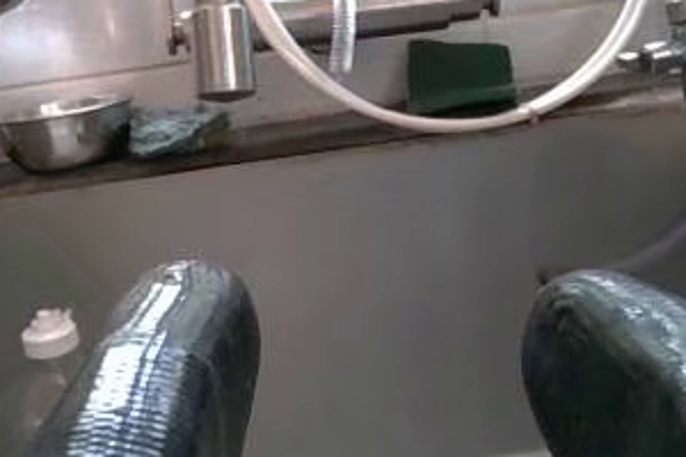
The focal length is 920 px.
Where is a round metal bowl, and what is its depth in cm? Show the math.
Pixel: (49, 138)
Endpoints: (2, 147), (128, 122)
Size in pixels = √((128 − 2)² + (147 − 122)²) = 128 px
Real size ≈ 7.1 cm
Distance = focal length × real size ÷ size in pixels = 920 × 7.1 ÷ 128 = 51.0 cm
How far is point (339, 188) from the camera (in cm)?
52.1
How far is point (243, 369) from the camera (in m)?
0.095
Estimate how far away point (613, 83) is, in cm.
52.4
